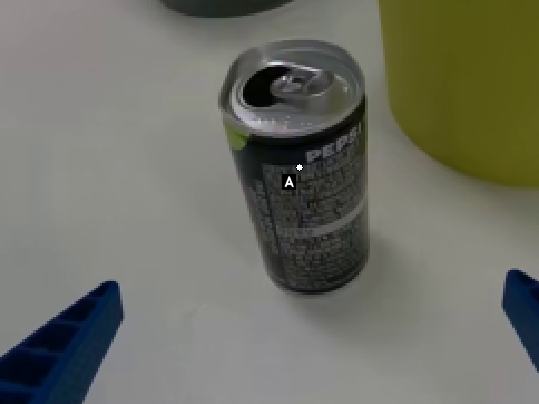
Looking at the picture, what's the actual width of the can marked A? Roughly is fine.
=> roughly 50 millimeters
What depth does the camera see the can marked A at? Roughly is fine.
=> roughly 172 millimeters
